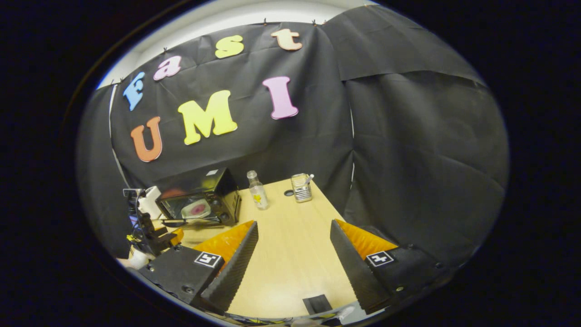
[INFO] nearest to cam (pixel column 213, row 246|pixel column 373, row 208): Pixel column 213, row 246
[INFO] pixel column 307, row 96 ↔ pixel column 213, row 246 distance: 94.0 centimetres
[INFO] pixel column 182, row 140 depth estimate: 69.9 centimetres
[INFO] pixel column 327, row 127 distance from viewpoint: 89.7 centimetres
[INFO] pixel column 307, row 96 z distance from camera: 81.4 centimetres
